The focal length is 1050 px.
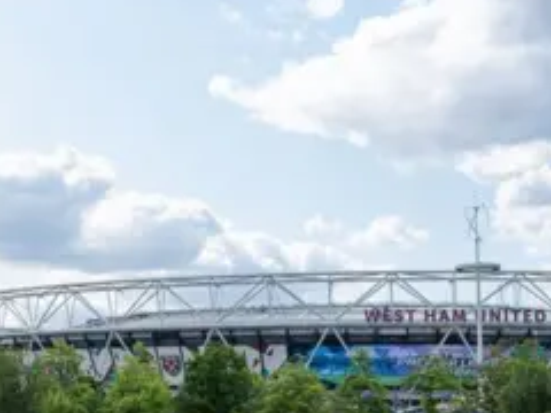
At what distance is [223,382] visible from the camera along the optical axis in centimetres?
6922

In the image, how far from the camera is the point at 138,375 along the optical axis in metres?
67.8

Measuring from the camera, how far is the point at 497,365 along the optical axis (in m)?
76.7

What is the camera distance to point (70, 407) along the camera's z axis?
197 feet

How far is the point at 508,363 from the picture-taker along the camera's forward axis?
67.0 m

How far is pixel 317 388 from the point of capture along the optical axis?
72.2 m

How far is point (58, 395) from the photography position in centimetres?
5533

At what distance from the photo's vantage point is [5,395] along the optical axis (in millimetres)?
40752

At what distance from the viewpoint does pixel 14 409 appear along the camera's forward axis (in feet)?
134

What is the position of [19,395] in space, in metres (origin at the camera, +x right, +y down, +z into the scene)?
(-10.25, 7.59, 40.98)
